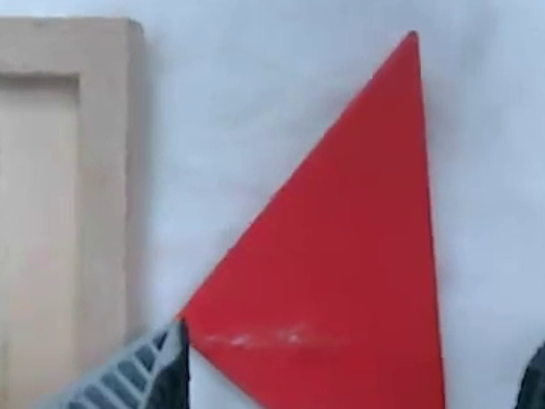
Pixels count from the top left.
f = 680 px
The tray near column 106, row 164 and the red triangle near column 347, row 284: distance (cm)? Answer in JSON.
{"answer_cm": 5.0}
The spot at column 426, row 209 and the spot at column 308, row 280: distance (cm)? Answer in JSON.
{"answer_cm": 2.4}
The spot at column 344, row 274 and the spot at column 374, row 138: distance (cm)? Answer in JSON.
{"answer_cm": 2.4}
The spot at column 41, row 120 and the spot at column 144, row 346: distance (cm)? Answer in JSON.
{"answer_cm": 5.1}
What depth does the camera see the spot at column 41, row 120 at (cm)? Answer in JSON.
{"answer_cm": 13.2}
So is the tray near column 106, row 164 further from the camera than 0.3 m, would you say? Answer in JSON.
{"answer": false}
